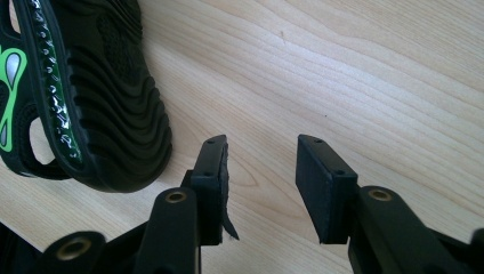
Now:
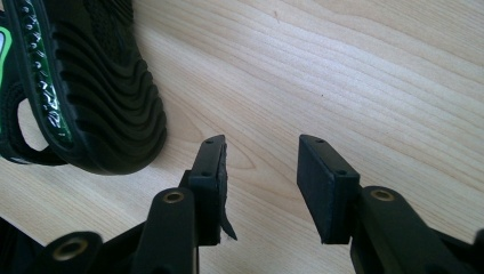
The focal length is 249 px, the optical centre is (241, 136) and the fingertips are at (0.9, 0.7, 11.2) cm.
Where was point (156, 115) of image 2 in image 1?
[163, 132]
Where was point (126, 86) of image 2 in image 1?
[134, 105]
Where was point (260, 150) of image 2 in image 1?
[263, 168]
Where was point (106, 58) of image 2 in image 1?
[116, 79]
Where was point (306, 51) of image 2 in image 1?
[311, 72]
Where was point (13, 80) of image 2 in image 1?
[26, 99]
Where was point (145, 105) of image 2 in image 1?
[152, 123]
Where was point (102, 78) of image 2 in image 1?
[112, 100]
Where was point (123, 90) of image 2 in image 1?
[132, 110]
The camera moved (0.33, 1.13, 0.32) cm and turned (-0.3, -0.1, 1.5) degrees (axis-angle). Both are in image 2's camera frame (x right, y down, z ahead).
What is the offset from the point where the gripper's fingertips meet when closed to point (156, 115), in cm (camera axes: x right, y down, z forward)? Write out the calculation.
Same point in image 1: (163, 132)
Lens distortion: small
With the camera's turn undone = (163, 132) rotated by (0.3, 0.1, -1.5) degrees = (163, 133)
Parallax in y = 133 − 115 = 18 px
Pixels from centre = 133 − 136 = -3 px
Depth = (focal length × move down − pixels from centre × move ahead) ÷ parallax = (249 × 1.13 − (-3) × 0.32) ÷ 18 = (281.37 − (-0.96)) ÷ 18 = 282.33 ÷ 18 = 15.7 cm
Right of the camera = (x − centre x) × depth ÷ focal length = (156 − 241) × 15.7 ÷ 249 = -5.4 cm
Down from the camera = (y − centre y) × depth ÷ focal length = (115 − 136) × 15.7 ÷ 249 = -1.3 cm
From the fingertips = (right, down, depth) − fingertips = (-5.4, -1.3, 15.7) − (0.9, 0.7, 11.2) = (-6.3, -2.0, 4.5) cm
Is that point where the fingertips would close? no
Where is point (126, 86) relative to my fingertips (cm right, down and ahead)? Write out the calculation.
Same point in image 1: (134, 105)
Lens distortion: small
With the camera's turn undone = (134, 105) rotated by (0.3, 0.1, -1.5) degrees = (134, 107)
Parallax in y = 107 − 86 = 21 px
Pixels from centre = 107 − 136 = -29 px
Depth = (focal length × move down − pixels from centre × move ahead) ÷ parallax = (249 × 1.13 − (-29) × 0.32) ÷ 21 = (281.37 − (-9.28)) ÷ 21 = 290.65 ÷ 21 = 13.8 cm
Right of the camera = (x − centre x) × depth ÷ focal length = (126 − 241) × 13.8 ÷ 249 = -6.4 cm
Down from the camera = (y − centre y) × depth ÷ focal length = (86 − 136) × 13.8 ÷ 249 = -2.8 cm
From the fingertips = (right, down, depth) − fingertips = (-6.4, -2.8, 13.8) − (0.9, 0.7, 11.2) = (-7.3, -3.5, 2.6) cm
Is that point where the fingertips would close? no
